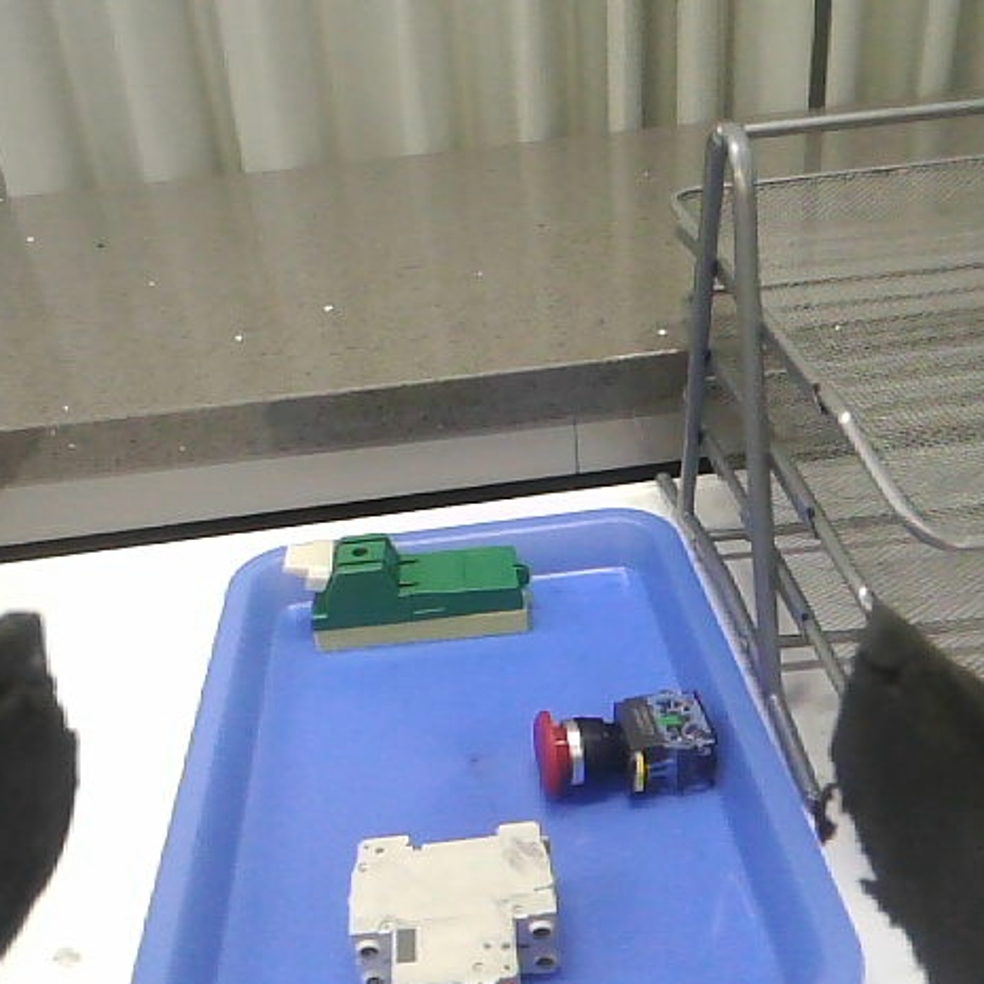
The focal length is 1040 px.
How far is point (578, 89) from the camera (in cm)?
122.8
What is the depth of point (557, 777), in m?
0.456
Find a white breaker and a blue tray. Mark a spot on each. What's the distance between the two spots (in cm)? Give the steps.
White breaker: at (453, 919), depth ≈ 38.0 cm
Blue tray: at (699, 898), depth ≈ 41.8 cm
Gap in the image plane ≈ 9.8 cm
Depth gap = 41.8 - 38.0 = 3.8 cm
Total distance = √(gap in the image plane² + depth gap²) = √(9.8² + 3.8²) = 10.5 cm
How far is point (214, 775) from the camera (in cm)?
47.2
